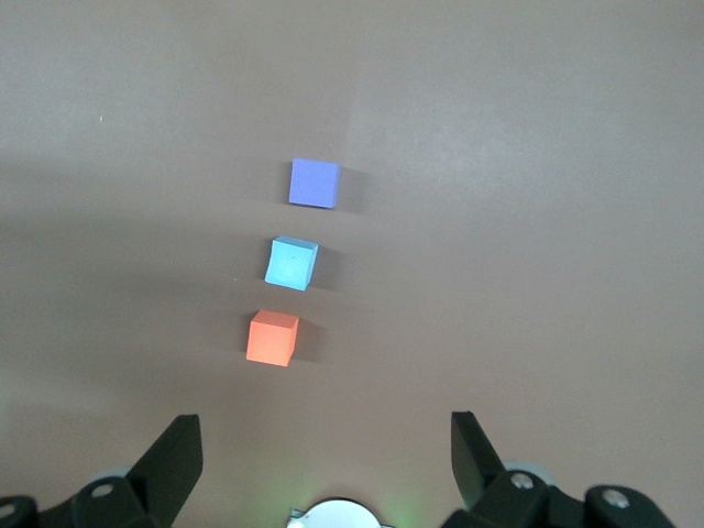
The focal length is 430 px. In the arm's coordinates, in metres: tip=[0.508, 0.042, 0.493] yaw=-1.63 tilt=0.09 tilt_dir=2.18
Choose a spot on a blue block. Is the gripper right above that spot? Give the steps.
Blue block: pixel (293, 263)
Going straight down, the gripper lands at: (368, 248)
Offset right in the picture: about -0.103 m
Offset up in the picture: about -0.012 m
Picture right, in the arm's axes = (cos(yaw), sin(yaw)) = (cos(-1.63), sin(-1.63)) = (-0.059, -0.998)
Picture up, in the arm's axes = (-sin(yaw), cos(yaw)) = (0.998, -0.059)
Move = offset right * picture right + offset up * picture up = -0.103 * (-0.059, -0.998) + (-0.012) * (0.998, -0.059) = (-0.006, 0.104) m
New position = tip + move = (0.508, 0.042) + (-0.006, 0.104) = (0.502, 0.146) m
Distance to move = sqrt((-0.006)^2 + 0.104^2) = 0.104 m
Lined up (within 0.02 m)? 0.104 >= 0.02, so no
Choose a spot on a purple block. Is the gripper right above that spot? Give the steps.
Purple block: pixel (314, 182)
Going straight down, the gripper lands at: (368, 248)
Offset right in the picture: about -0.069 m
Offset up in the picture: about 0.099 m
Picture right, in the arm's axes = (cos(yaw), sin(yaw)) = (cos(-1.63), sin(-1.63)) = (-0.059, -0.998)
Picture up, in the arm's axes = (-sin(yaw), cos(yaw)) = (0.998, -0.059)
Move = offset right * picture right + offset up * picture up = -0.069 * (-0.059, -0.998) + 0.099 * (0.998, -0.059) = (0.103, 0.063) m
New position = tip + move = (0.508, 0.042) + (0.103, 0.063) = (0.611, 0.105) m
Distance to move = sqrt(0.103^2 + 0.063^2) = 0.121 m
Lined up (within 0.02 m)? 0.121 >= 0.02, so no
